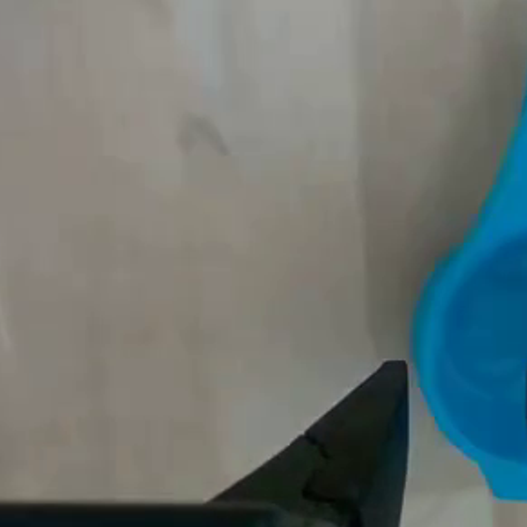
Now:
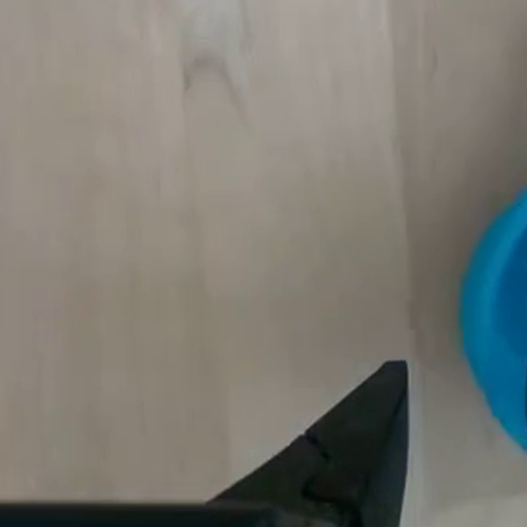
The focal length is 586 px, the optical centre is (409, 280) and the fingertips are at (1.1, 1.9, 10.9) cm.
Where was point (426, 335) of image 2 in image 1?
[384, 353]
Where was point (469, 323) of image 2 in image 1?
[421, 344]
